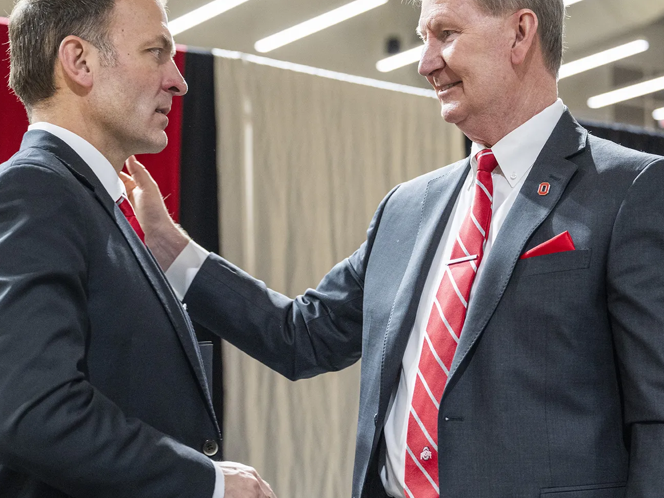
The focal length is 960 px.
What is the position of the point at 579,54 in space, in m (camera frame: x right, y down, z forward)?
(3.31, -2.60, 12.86)

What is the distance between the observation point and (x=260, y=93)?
3.79 meters

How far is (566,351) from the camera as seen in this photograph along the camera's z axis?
170 centimetres

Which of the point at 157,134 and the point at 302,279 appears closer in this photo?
the point at 157,134

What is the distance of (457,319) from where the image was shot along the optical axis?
1.83 metres

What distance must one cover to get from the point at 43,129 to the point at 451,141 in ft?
9.18

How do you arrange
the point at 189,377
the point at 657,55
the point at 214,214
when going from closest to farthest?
the point at 189,377 → the point at 214,214 → the point at 657,55

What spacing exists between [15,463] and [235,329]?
36.7 inches

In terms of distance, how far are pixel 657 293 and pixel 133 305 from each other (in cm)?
88

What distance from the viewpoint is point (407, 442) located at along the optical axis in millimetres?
1816

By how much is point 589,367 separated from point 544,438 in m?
0.15

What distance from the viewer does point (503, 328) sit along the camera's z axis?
1730 mm

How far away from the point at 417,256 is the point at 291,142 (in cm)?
195

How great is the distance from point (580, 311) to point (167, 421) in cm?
74

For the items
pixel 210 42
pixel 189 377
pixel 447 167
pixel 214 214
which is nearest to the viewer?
pixel 189 377

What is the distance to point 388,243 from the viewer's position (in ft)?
7.07

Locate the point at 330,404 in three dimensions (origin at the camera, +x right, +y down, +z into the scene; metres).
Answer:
(0.00, 0.63, 3.89)

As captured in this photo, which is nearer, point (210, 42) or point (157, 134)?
point (157, 134)

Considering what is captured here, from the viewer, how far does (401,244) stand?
211 cm

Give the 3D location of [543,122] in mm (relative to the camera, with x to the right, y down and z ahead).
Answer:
(437, -262, 1989)

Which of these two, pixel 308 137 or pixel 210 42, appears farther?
pixel 210 42

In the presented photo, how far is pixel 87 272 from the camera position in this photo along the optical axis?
1.51 meters

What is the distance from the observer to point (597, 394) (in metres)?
1.70
